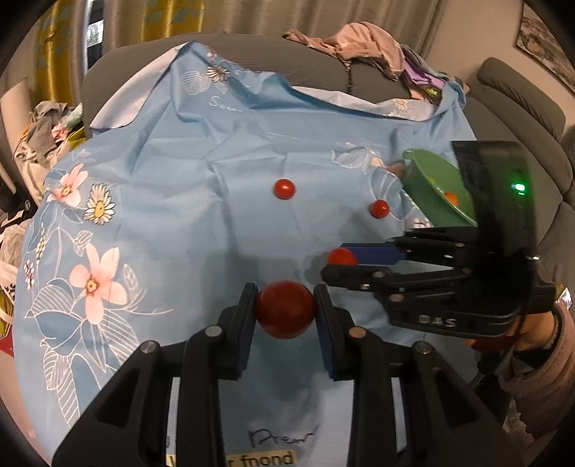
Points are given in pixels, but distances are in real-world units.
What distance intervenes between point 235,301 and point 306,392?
4.02 inches

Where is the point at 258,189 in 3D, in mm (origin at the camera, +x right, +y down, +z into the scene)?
(-40, -62, 294)

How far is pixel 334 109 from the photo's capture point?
0.559m

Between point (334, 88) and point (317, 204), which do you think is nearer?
point (317, 204)

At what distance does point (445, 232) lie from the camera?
156 mm

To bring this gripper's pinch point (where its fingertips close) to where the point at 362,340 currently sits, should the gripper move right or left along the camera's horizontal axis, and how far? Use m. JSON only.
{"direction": "right", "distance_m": 0.028}

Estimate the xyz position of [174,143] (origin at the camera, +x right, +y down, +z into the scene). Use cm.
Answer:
(-19.9, -15.9, 32.4)

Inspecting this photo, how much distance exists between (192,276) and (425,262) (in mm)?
212

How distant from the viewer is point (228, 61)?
0.353 metres

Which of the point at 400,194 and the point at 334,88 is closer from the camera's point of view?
the point at 400,194

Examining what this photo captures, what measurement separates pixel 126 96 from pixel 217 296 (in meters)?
0.500

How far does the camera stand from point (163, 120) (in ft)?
1.159

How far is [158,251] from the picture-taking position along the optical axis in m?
0.204

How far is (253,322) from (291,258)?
0.466 feet

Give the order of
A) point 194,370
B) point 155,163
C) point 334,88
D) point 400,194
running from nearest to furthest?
1. point 194,370
2. point 155,163
3. point 400,194
4. point 334,88

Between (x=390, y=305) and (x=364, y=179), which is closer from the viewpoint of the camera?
(x=390, y=305)

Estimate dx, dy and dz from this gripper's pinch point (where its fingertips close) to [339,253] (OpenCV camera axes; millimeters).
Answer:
(43, -19, 49)

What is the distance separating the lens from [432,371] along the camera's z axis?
0.165 ft

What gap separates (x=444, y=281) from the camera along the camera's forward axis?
10.4 cm

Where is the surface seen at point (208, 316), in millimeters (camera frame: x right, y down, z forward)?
(-71, 72, 177)

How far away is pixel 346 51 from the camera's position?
0.475m

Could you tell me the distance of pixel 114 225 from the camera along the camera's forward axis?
0.668ft

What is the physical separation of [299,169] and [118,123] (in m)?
0.454

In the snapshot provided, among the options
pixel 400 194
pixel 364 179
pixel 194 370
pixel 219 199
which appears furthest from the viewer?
pixel 364 179

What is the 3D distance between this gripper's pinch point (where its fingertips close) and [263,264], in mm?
98

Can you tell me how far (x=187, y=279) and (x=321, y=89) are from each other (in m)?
0.593

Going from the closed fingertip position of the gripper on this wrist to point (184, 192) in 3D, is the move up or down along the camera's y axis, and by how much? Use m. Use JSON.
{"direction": "up", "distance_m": 0.083}
